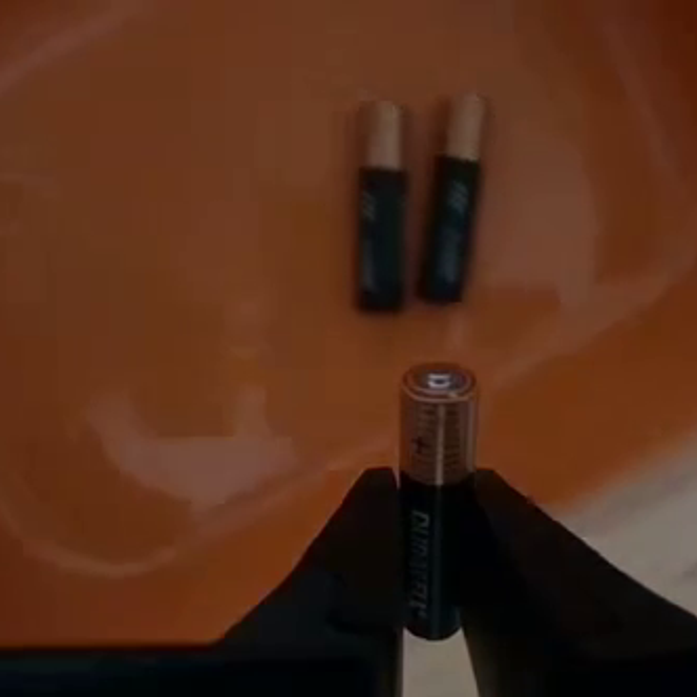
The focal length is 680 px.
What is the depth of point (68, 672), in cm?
3.5
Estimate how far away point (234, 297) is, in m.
0.152
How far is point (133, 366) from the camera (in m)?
0.154
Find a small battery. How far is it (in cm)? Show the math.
Location: (381, 271)
Edge pixels: (379, 310), (385, 102)
Apparent span = √((385 - 379)² + (310 - 102)²) = 208 px
True span ≈ 4.4 cm
Depth = focal length × true span / apparent span = 680 × 4.4 / 208 = 14.4 cm
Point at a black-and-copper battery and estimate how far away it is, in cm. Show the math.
Location: (446, 263)
Edge pixels: (439, 303), (471, 96)
Apparent span = √((471 - 439)² + (303 - 96)²) = 209 px
True span ≈ 4.5 cm
Depth = focal length × true span / apparent span = 680 × 4.5 / 209 = 14.6 cm
